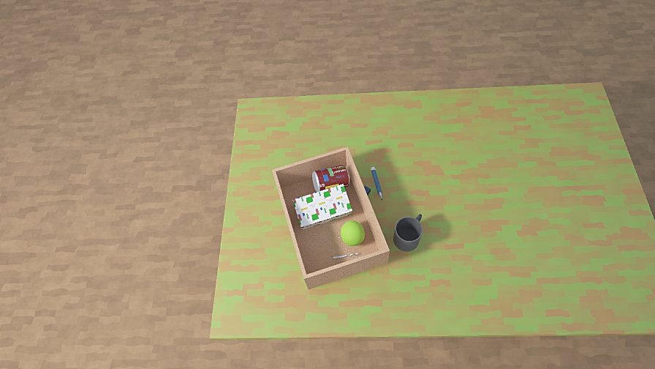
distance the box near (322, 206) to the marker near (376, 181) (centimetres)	22
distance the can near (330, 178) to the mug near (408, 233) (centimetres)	31
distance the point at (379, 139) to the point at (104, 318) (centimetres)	152
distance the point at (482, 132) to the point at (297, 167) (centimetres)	69
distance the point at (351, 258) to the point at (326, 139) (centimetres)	46
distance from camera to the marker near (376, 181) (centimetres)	148
